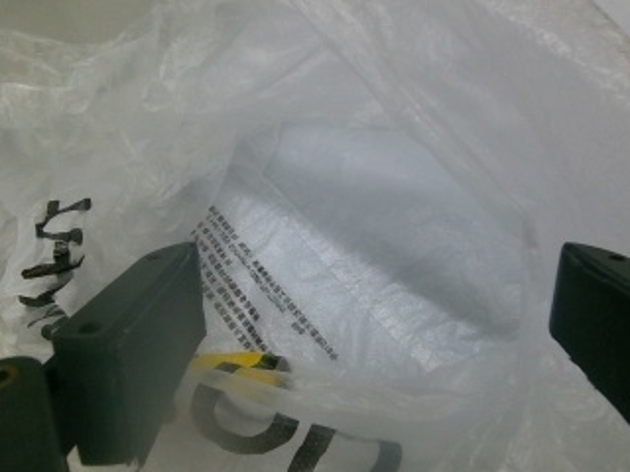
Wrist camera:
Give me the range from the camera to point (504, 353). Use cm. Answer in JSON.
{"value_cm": 16.5}

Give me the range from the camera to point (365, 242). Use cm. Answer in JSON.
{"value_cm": 19.7}

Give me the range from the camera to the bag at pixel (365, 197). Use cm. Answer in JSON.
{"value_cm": 20.8}

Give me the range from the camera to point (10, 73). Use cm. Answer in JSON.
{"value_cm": 22.9}

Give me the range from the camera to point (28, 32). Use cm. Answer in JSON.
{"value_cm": 22.4}

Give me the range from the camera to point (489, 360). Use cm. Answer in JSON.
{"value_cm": 16.4}

